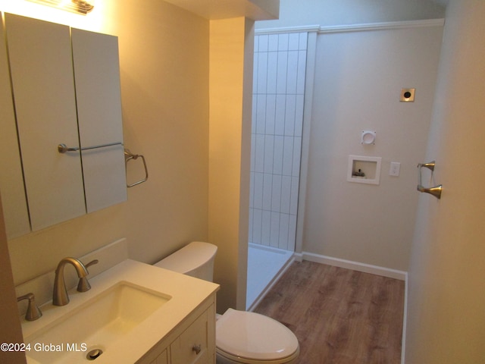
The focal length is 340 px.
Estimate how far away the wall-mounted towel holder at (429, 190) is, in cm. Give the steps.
Endpoints: (434, 161), (434, 197)
True size ≈ 14.8 cm
Size in the image = 197 − 161 = 36 px
Depth = focal length × true size ÷ size in the image = 340 × 14.8 ÷ 36 = 139.8 cm
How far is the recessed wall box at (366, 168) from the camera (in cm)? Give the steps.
Endpoints: (347, 170), (380, 170)
True size ≈ 29.7 cm
Size in the image = 380 − 347 = 33 px
Depth = focal length × true size ÷ size in the image = 340 × 29.7 ÷ 33 = 306.0 cm
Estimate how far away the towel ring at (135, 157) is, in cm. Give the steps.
Endpoints: (127, 149), (130, 187)
True size ≈ 17.5 cm
Size in the image = √((130 − 127)² + (187 − 149)²) = 38 px
Depth = focal length × true size ÷ size in the image = 340 × 17.5 ÷ 38 = 156.6 cm
